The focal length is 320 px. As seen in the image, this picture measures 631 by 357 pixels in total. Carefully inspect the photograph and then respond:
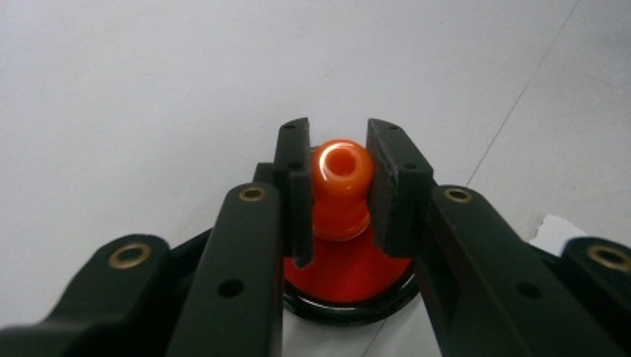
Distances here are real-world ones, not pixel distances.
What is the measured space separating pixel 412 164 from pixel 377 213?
1.8 cm

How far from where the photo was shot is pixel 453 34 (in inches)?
7.44

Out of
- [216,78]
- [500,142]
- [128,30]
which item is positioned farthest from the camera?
[128,30]

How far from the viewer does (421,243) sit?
0.08 meters

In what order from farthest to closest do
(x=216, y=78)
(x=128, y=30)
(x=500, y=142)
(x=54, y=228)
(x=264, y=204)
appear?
(x=128, y=30)
(x=216, y=78)
(x=500, y=142)
(x=54, y=228)
(x=264, y=204)

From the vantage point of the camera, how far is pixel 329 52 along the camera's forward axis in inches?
7.11

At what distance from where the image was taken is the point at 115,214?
0.424 ft

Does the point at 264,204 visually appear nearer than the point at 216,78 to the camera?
Yes

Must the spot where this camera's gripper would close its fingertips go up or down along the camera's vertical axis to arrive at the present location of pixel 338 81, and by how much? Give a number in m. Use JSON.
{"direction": "up", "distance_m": 0.047}

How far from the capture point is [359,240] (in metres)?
0.10

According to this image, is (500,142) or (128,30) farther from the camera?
(128,30)

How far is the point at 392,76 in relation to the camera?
0.561 ft

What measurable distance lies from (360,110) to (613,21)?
0.574ft

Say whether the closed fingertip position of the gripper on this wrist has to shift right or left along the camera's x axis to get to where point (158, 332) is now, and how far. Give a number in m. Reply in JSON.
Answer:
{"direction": "left", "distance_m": 0.031}

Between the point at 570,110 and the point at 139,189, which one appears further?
the point at 570,110

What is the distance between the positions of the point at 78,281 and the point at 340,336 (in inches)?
3.18

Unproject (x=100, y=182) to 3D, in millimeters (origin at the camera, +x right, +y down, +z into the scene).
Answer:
(-92, 1, 137)

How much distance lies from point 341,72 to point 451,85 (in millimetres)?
58

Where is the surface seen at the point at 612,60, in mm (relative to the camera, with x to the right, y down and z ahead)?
(164, -66, 178)

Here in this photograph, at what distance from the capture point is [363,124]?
0.506 ft

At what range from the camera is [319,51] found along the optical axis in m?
0.18

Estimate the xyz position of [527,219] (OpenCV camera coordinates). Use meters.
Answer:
(0.085, 0.016, 0.129)

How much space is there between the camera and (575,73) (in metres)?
0.17

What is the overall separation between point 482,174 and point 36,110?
213 millimetres

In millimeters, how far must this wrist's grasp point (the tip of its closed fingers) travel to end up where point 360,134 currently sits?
49

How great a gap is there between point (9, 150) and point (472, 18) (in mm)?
256

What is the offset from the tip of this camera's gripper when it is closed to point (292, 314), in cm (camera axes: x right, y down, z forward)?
(-1.3, 5.1, 0.3)
